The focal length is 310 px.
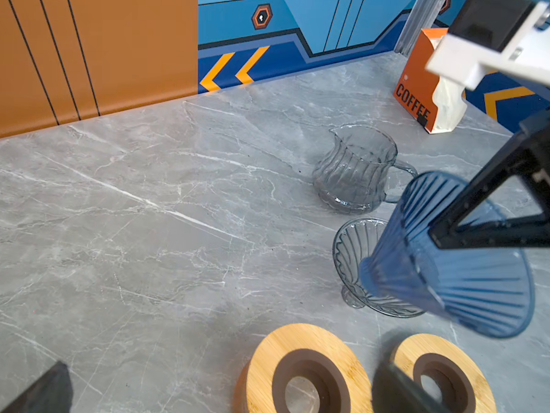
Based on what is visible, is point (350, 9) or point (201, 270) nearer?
point (201, 270)

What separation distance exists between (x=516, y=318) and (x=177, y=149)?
450 millimetres

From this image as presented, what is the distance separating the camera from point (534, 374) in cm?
41.2

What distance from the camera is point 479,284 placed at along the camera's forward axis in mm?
245

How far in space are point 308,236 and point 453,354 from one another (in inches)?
7.83

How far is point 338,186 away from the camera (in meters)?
0.465

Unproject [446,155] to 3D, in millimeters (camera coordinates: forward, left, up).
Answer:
(626, -304, 87)

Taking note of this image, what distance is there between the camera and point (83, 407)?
11.02 inches

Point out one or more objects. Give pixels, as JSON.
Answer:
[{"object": "grey fluted glass pitcher", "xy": [357, 166]}]

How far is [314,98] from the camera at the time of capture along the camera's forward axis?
2.185 feet

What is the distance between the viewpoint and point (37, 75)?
0.439m

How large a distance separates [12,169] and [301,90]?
21.59 inches

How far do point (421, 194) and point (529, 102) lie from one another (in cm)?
66.7

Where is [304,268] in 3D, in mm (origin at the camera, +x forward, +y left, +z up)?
(425, -35, -77)

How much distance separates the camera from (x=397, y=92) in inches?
27.88

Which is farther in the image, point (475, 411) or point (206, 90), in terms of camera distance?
point (206, 90)

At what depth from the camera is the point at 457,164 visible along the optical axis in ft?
2.023
